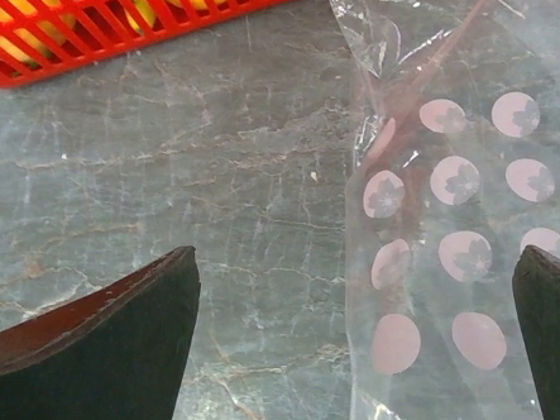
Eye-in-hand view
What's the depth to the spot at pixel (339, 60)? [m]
about 0.373 m
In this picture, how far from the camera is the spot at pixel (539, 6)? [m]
about 0.342 m
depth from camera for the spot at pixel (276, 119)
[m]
about 0.364 m
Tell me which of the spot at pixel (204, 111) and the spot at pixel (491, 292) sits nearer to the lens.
the spot at pixel (491, 292)
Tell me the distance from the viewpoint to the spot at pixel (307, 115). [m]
about 0.361 m
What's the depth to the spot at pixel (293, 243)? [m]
about 0.330 m
